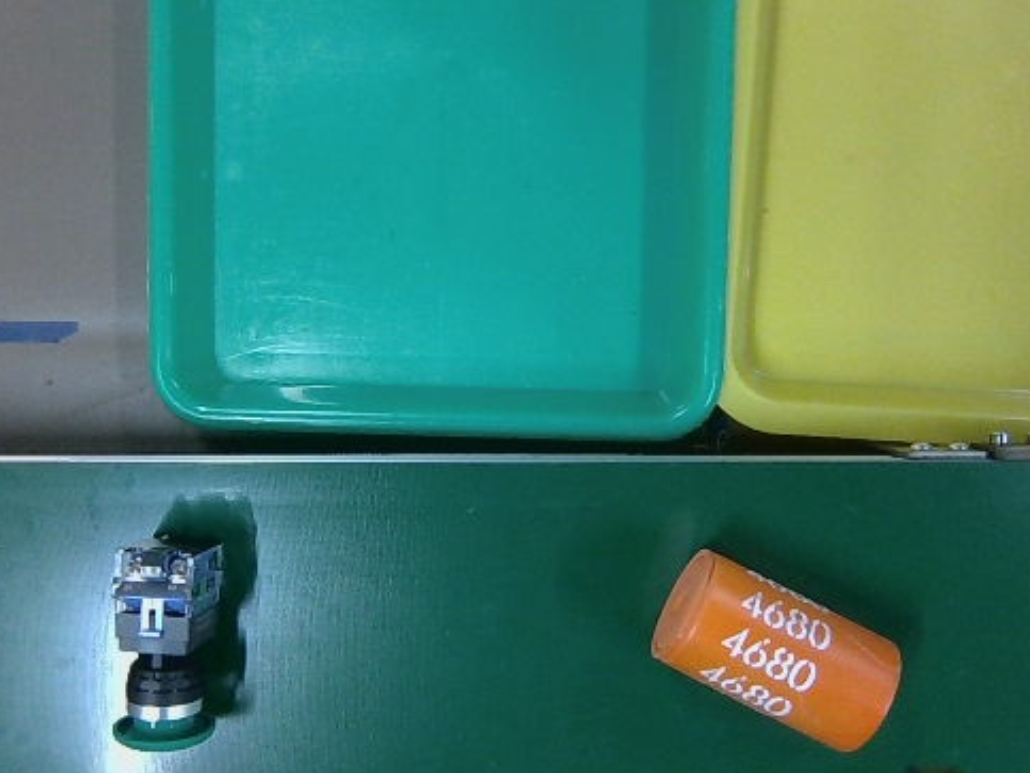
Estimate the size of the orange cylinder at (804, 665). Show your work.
Real span ≈ 8.9 cm
Edges: (669, 598), (888, 708)
Span in the image = √((888 - 669)² + (708 - 598)²) = 245 px
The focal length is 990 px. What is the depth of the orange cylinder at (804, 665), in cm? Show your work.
Depth = focal length × real span / span in the image = 990 × 8.9 / 245 = 36.0 cm
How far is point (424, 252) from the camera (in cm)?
45.0
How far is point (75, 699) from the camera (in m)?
0.406
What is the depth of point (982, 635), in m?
0.389
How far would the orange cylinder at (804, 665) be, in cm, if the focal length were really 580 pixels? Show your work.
Depth = focal length × real span / span in the image = 580 × 8.9 / 245 = 21.1 cm
